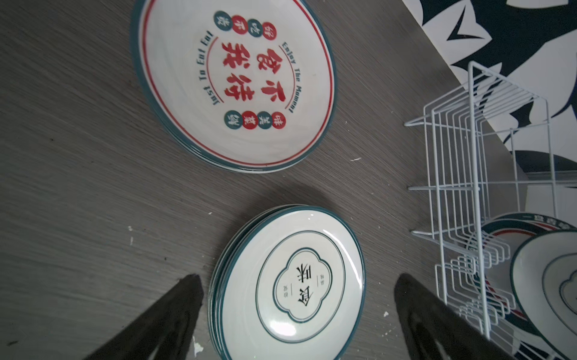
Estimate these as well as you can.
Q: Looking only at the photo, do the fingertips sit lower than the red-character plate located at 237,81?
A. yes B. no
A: A
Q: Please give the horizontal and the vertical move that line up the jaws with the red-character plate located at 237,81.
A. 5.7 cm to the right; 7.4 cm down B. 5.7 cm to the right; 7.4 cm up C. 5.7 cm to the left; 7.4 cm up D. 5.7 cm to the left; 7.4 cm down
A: C
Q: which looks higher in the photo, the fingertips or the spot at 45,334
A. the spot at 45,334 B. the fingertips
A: B
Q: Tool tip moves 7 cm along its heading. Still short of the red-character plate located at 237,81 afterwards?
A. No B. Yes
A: B
